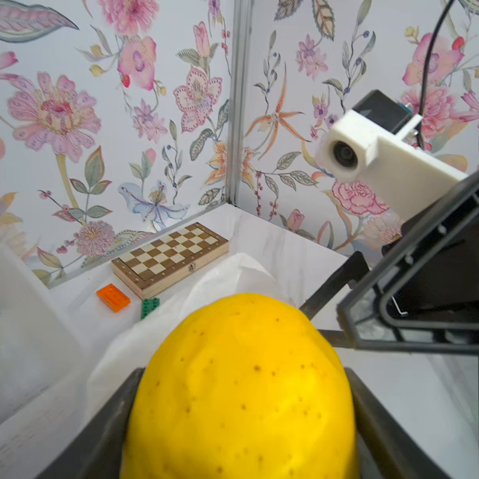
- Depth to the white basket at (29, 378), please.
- Along the camera's viewing axis, the white basket at (29, 378) is 38.3 cm out.
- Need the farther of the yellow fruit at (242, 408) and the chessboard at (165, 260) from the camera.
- For the yellow fruit at (242, 408) versus the chessboard at (165, 260), the deeper object is the chessboard.
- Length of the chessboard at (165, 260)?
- The physical length of the chessboard at (165, 260) comes to roughly 23.9 cm.
